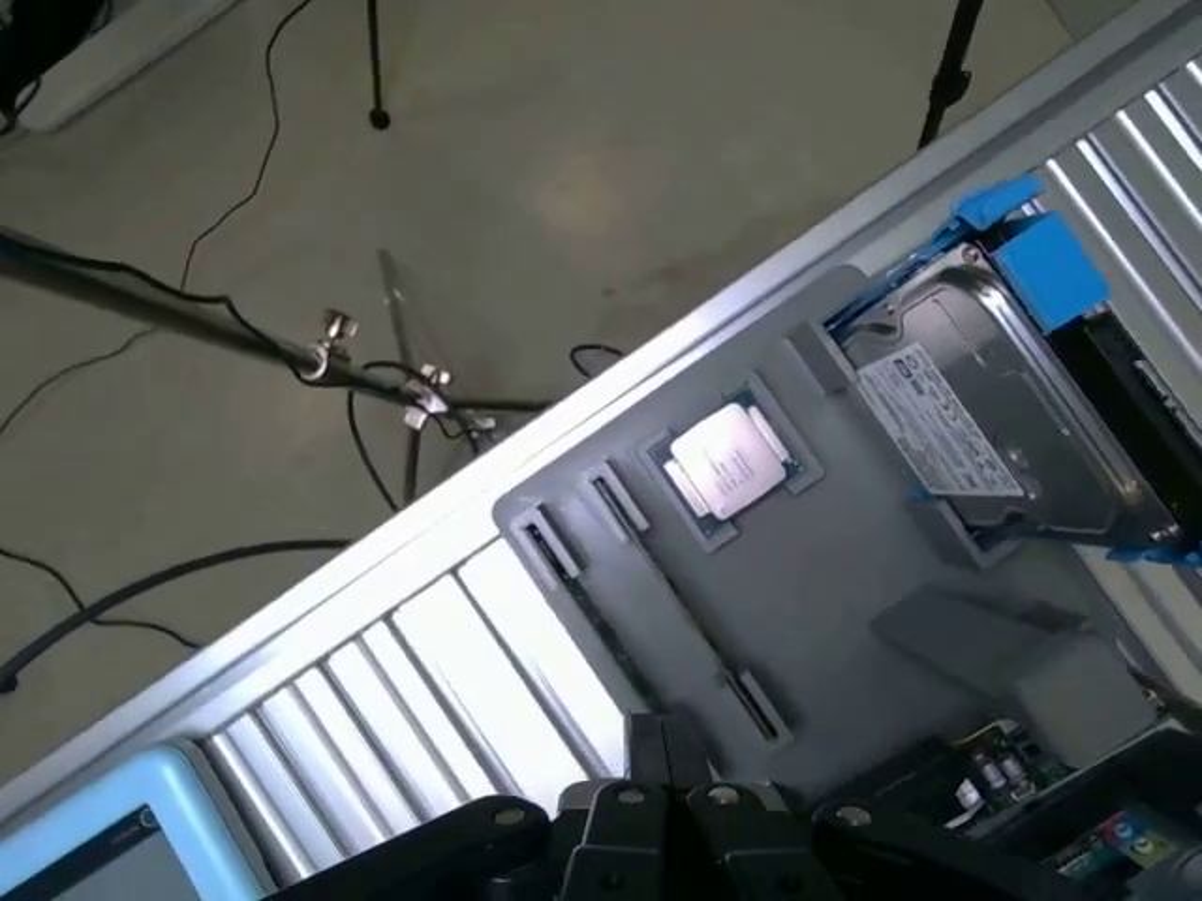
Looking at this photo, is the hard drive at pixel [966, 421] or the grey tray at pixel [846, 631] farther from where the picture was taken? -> Probably the grey tray.
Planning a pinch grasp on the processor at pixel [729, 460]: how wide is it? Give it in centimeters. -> Just about 4.9 cm.
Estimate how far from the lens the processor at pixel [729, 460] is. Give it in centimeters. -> It's roughly 32.8 cm from the lens.
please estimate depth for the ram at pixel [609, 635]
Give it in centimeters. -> Around 33.2 cm.
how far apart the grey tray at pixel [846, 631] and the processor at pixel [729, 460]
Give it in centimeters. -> Roughly 9.6 cm.
